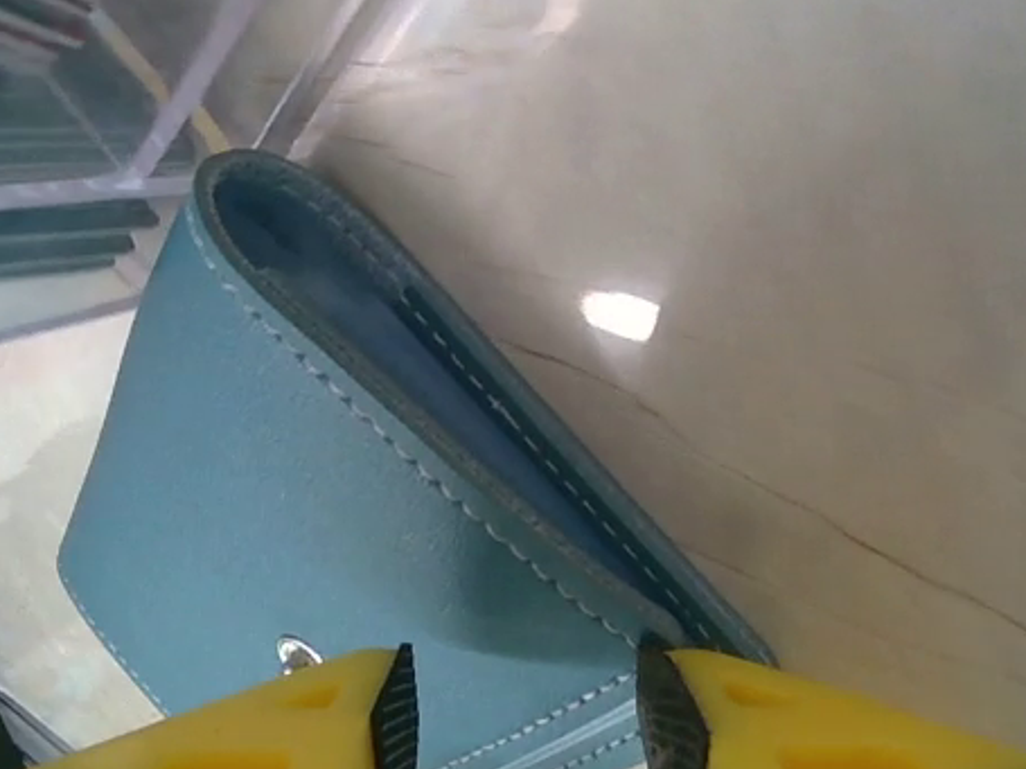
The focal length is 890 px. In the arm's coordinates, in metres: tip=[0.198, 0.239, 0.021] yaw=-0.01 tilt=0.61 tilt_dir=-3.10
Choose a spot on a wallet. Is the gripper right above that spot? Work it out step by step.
Wallet: pixel (330, 474)
Where the gripper would land: (556, 663)
Error right in the image: about -0.029 m
Error up in the image: about 0.016 m
Image right, in the arm's axes = (cos(yaw), sin(yaw)) = (cos(-0.01), sin(-0.01)) = (1.000, -0.010)
Image up, in the arm's axes = (-sin(yaw), cos(yaw)) = (0.010, 1.000)
Move = error right * image right + error up * image up = -0.029 * (1.000, -0.010) + 0.016 * (0.010, 1.000) = (-0.029, 0.016) m
Goal = tip + move = (0.198, 0.239) + (-0.029, 0.016) = (0.169, 0.255) m
Distance to move = sqrt((-0.029)^2 + 0.016^2) = 0.033 m
Lined up (within 0.02 m)? 0.033 >= 0.02, so no
